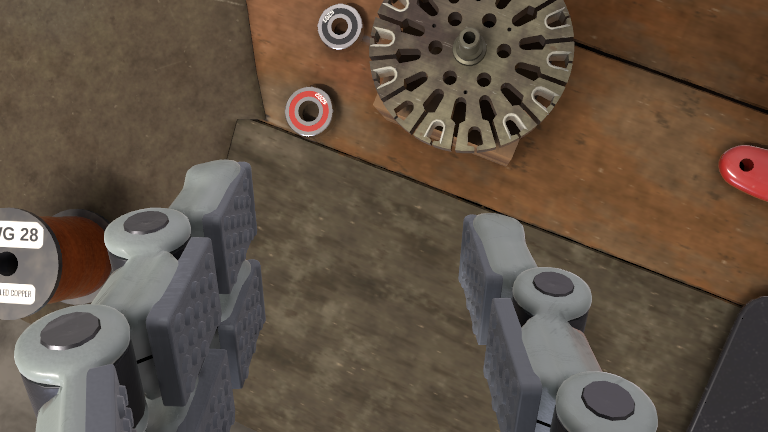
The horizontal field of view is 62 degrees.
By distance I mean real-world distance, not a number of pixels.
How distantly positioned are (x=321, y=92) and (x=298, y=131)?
32 mm

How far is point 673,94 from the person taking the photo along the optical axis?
16.62 inches

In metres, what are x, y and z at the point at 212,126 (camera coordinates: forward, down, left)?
(0.465, -0.066, 0.126)

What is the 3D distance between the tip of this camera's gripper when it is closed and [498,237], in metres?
0.032

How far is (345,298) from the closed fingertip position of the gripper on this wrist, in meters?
0.312

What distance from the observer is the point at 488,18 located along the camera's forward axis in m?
0.360

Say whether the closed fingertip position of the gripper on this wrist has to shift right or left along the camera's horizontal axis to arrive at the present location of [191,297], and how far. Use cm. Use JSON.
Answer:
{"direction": "left", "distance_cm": 2.6}

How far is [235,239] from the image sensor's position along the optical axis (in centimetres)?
12.8

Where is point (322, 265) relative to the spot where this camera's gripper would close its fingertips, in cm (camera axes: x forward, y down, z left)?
(31.0, 2.4, 3.9)

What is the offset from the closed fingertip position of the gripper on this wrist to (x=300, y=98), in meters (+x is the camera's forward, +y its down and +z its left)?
(0.302, -0.094, 0.053)

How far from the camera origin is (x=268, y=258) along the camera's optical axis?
1.512 ft

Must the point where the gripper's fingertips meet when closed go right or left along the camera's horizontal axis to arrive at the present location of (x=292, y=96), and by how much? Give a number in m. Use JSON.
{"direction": "left", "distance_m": 0.059}

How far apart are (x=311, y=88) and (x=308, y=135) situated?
0.033m

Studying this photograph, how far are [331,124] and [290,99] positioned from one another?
3.4 cm

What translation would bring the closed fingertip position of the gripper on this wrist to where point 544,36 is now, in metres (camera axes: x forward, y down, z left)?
(0.201, -0.109, -0.093)

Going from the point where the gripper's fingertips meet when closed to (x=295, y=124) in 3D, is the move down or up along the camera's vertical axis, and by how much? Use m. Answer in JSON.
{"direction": "up", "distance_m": 0.076}

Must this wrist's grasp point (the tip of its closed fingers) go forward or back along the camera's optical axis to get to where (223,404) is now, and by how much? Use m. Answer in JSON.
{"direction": "back", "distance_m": 0.022}

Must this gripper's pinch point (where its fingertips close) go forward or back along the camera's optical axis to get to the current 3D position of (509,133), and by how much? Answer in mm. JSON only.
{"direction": "forward", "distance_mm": 202}

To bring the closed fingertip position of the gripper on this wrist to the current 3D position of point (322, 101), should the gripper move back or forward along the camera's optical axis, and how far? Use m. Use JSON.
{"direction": "forward", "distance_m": 0.299}

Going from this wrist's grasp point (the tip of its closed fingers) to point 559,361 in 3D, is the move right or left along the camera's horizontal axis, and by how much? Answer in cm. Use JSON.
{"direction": "right", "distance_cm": 3.5}
